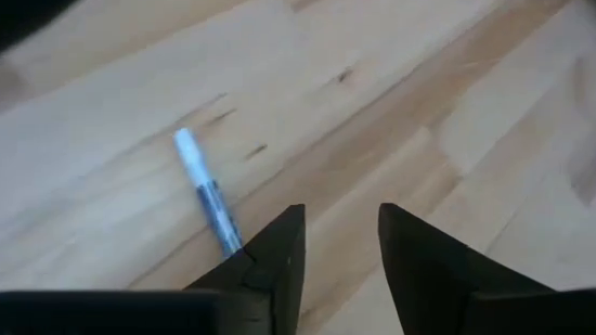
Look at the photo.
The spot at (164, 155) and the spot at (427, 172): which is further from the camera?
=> spot at (427, 172)
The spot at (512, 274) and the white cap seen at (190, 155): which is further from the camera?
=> white cap seen at (190, 155)
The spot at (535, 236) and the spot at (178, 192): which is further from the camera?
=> spot at (535, 236)
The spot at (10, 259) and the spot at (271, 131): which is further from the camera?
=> spot at (271, 131)
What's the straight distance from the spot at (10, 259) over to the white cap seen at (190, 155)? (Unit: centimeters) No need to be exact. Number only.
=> 9
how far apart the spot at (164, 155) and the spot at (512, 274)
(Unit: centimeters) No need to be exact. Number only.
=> 16
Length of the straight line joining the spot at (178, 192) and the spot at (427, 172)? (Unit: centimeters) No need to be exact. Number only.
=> 15
